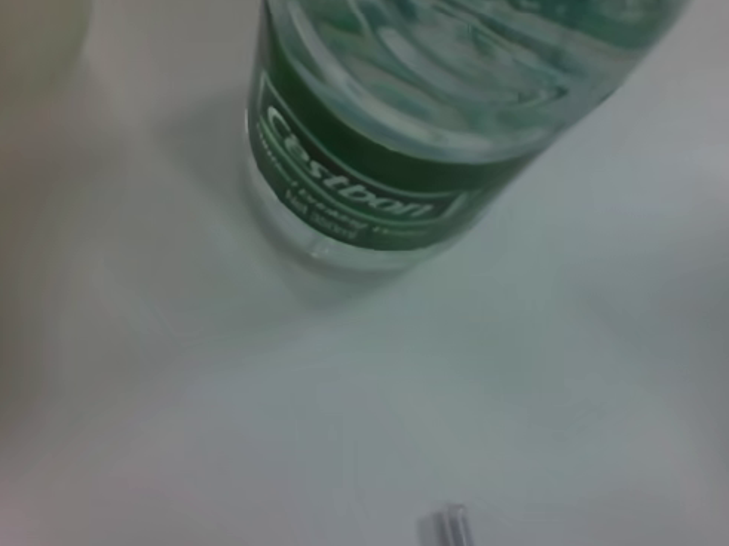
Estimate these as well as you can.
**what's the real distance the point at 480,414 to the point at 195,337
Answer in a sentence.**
The point at 480,414 and the point at 195,337 are 7.0 cm apart.

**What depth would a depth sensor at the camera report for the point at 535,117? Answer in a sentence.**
The photo places the point at 535,117 at a depth of 12.9 cm.

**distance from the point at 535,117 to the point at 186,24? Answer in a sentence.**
The 3D distance between the point at 535,117 and the point at 186,24 comes to 12.8 cm.

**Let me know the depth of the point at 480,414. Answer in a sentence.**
The z-distance from the camera to the point at 480,414 is 21.8 cm.

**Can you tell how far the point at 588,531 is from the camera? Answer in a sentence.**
The camera is separated from the point at 588,531 by 21.6 cm.

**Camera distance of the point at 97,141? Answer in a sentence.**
The point at 97,141 lies at roughly 21.8 cm from the camera.

